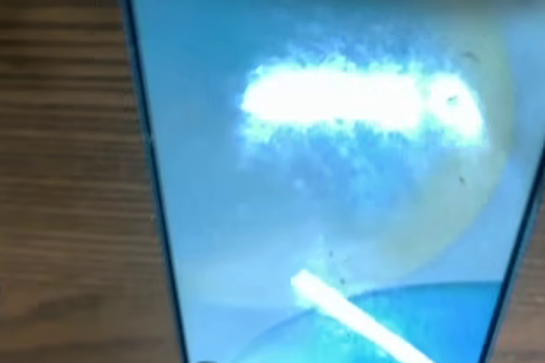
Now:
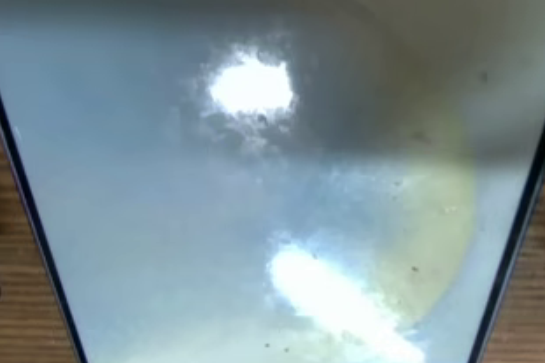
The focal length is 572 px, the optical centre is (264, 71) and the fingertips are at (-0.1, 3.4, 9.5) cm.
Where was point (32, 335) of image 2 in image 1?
[124, 251]
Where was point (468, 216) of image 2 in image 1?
[509, 129]
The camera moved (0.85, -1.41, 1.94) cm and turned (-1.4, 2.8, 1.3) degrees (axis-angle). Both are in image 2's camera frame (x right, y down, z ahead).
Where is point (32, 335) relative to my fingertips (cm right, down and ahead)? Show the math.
Match in image 1: (124, 251)
Lens distortion: small
Corrected for the turn = (124, 251) rotated by (1.4, -2.8, -1.3) degrees = (99, 241)
Shift in y = 241 - 335 = -94 px
Pixels from centre = 241 - 71 = 170 px
Depth = (focal length · move down - pixels from centre · move ahead) / shift = (572 · (-1.41) - 170 · 1.94) / (-94) = (-806.52 - 329.8) / (-94) = -1136.32 / (-94) = 12.1 cm
Right of the camera = (x - centre x) · depth / focal length = (32 - 264) · 12.1 / 572 = -4.9 cm
Down from the camera = (y - centre y) · depth / focal length = (335 - 71) · 12.1 / 572 = 5.6 cm
From the fingertips = (right, down, depth) - fingertips = (-4.9, 5.6, 12.1) - (-0.1, 3.4, 9.5) = (-4.8, 2.2, 2.6) cm
Is that point where the fingertips would close? no
